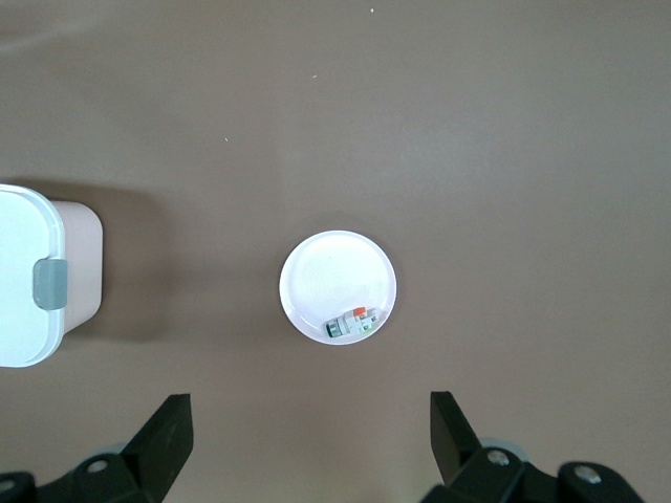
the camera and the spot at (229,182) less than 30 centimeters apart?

No.

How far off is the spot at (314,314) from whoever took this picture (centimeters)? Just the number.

66.1

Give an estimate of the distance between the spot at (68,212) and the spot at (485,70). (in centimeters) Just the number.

64.2

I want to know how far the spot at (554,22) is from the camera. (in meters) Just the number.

0.599

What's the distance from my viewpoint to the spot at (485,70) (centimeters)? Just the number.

61.1

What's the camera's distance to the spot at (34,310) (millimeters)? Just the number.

514

